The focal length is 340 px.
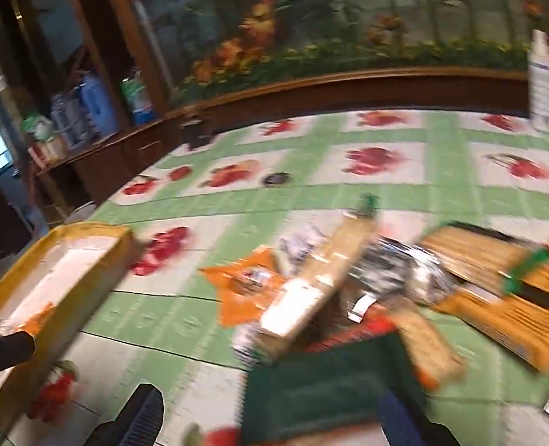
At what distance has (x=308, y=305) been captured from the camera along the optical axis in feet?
0.559

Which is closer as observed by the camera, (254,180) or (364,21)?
(254,180)

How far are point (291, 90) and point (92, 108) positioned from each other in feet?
3.443

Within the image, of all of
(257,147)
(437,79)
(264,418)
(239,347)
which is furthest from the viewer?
(437,79)

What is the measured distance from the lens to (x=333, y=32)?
119.0cm

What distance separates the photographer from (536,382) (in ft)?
0.460

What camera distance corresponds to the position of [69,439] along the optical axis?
0.184m

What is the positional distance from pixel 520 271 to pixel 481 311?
0.037 meters

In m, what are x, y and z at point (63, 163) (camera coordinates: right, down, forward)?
(-1.179, -0.401, 1.674)

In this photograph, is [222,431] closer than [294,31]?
Yes

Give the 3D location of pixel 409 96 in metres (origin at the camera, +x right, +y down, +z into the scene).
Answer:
(0.488, -0.487, 1.144)

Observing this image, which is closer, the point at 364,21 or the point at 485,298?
the point at 485,298

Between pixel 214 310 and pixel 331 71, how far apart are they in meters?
1.220

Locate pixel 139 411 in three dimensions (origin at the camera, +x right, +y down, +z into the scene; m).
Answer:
(-0.040, 0.053, 0.083)

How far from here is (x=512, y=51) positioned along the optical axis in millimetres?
939

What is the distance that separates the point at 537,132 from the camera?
0.432 meters

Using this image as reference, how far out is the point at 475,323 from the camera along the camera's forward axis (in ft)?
0.588

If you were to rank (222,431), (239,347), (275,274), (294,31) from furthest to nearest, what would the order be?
(294,31) → (275,274) → (239,347) → (222,431)

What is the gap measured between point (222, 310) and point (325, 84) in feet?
3.903

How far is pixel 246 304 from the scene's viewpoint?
0.749 feet

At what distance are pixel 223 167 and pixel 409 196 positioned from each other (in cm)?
31.5

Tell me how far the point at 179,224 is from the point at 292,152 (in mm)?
210

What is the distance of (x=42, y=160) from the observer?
1790 millimetres
